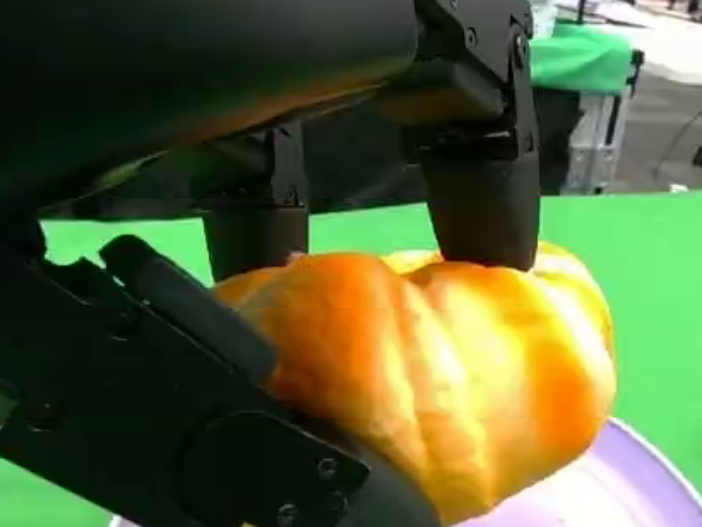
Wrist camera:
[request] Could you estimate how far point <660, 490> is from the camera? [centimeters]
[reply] I'd say 23.6 cm.
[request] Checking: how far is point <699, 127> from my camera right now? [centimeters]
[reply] Its depth is about 330.7 cm.
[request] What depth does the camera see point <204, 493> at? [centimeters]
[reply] Estimated at 9.2 cm.
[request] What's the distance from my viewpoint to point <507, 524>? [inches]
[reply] Around 9.6 in.
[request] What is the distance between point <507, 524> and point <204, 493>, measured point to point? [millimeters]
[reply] Estimated: 182 mm.
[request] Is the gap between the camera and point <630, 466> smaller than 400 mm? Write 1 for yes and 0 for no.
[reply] 1
